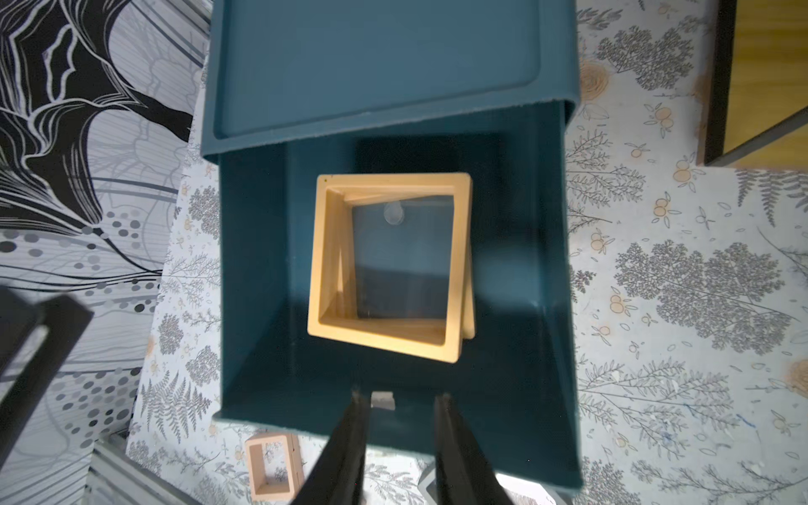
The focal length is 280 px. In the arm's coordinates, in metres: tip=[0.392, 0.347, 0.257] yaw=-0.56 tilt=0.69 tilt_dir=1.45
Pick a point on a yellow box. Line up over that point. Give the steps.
Yellow box: pixel (430, 339)
Going straight down, the gripper lands at: (471, 333)
Offset right in the image ≈ -0.003 m
Offset up in the image ≈ 0.016 m (as if seen from straight overhead; perspective puts the point's pixel below the landing spot)
Image right, in the arm's axes = (cos(yaw), sin(yaw)) = (cos(-0.56), sin(-0.56)) = (0.847, -0.531)
Image up, in the arm's axes = (-sin(yaw), cos(yaw)) = (0.531, 0.847)
Move = offset right * image right + offset up * image up = -0.003 * (0.847, -0.531) + 0.016 * (0.531, 0.847) = (0.006, 0.015) m
Goal = tip + move = (0.392, 0.347) + (0.006, 0.015) = (0.398, 0.362) m
Distance to move = sqrt(0.006^2 + 0.015^2) = 0.016 m
Lined up already (within 0.02 m)? 0.016 < 0.02, so yes
